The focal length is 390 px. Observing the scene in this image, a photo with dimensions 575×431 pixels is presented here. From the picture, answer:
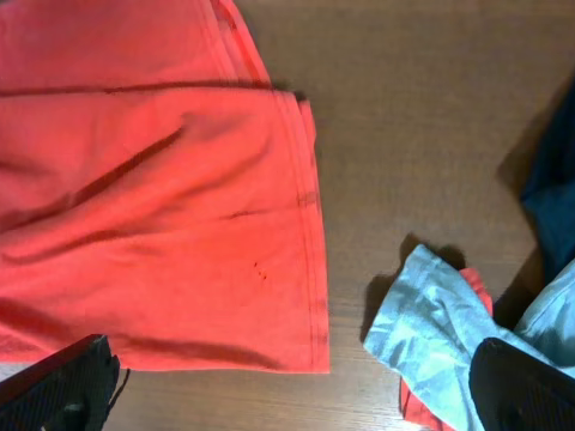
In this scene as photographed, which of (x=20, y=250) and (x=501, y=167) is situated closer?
(x=501, y=167)

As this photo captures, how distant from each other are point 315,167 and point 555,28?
0.767 ft

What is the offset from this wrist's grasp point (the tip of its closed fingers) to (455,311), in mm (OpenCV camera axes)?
(129, 40, 201)

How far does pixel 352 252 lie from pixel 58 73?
0.31m

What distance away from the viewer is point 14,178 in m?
0.35

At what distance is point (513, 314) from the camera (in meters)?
0.33

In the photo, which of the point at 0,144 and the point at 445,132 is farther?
the point at 0,144

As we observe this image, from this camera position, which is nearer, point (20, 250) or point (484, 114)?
point (484, 114)

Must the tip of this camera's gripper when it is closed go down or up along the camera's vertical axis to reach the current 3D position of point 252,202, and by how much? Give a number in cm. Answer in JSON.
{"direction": "up", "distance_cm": 4.6}

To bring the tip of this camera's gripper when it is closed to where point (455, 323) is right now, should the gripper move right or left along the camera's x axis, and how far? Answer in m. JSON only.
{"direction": "right", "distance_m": 0.128}

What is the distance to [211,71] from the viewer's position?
1.120 ft

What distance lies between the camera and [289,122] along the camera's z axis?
13.19 inches

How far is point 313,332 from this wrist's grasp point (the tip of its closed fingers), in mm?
251

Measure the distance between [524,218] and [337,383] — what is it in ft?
0.70

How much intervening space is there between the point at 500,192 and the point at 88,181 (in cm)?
36.0

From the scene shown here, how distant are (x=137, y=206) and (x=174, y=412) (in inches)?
7.31

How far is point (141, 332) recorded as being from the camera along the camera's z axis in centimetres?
34.5

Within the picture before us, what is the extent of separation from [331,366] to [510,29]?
0.33m

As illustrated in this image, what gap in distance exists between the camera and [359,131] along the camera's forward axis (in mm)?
333

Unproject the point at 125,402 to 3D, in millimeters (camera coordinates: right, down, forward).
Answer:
(-145, 168, 348)

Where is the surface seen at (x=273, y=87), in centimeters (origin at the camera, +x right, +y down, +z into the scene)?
(-1.2, -11.1, 33.8)

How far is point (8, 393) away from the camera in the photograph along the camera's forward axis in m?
0.06

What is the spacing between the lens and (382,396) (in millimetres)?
333

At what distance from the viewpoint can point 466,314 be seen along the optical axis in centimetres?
29.4

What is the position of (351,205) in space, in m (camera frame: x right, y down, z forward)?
(0.055, -0.009, 0.334)
